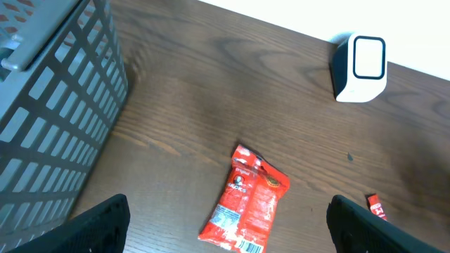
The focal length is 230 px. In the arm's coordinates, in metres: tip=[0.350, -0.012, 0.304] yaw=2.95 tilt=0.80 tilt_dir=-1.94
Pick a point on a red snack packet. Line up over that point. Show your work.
Red snack packet: pixel (236, 229)
Going straight down, the gripper lands at: (192, 205)
Error right in the picture ≈ 0.069 m
Error up in the picture ≈ -0.036 m
Picture right, in the arm's axes = (cos(yaw), sin(yaw)) = (cos(2.95), sin(2.95)) = (-0.982, 0.190)
Picture up, in the arm's axes = (-sin(yaw), cos(yaw)) = (-0.190, -0.982)
Move = error right × picture right + error up × picture up = 0.069 × (-0.982, 0.190) + (-0.036) × (-0.190, -0.982) = (-0.061, 0.048) m
Target = tip + move = (0.350, -0.012) + (-0.061, 0.048) = (0.289, 0.036) m
Distance to move = √((-0.061)² + 0.048²) = 0.078 m
Lined up before moving (within 0.02 m)? 0.078 ≥ 0.02, so no
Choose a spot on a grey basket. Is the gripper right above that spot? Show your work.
Grey basket: pixel (65, 83)
Going straight down, the gripper lands at: (192, 205)
Error right in the picture ≈ -0.128 m
Error up in the picture ≈ 0.102 m
Picture right, in the arm's axes = (cos(yaw), sin(yaw)) = (cos(2.95), sin(2.95)) = (-0.982, 0.190)
Picture up, in the arm's axes = (-sin(yaw), cos(yaw)) = (-0.190, -0.982)
Move = error right × picture right + error up × picture up = -0.128 × (-0.982, 0.190) + 0.102 × (-0.190, -0.982) = (0.106, -0.124) m
Target = tip + move = (0.350, -0.012) + (0.106, -0.124) = (0.456, -0.136) m
Distance to move = √(0.106² + (-0.124)²) = 0.163 m
Lined up (within 0.02 m)? 0.163 ≥ 0.02, so no
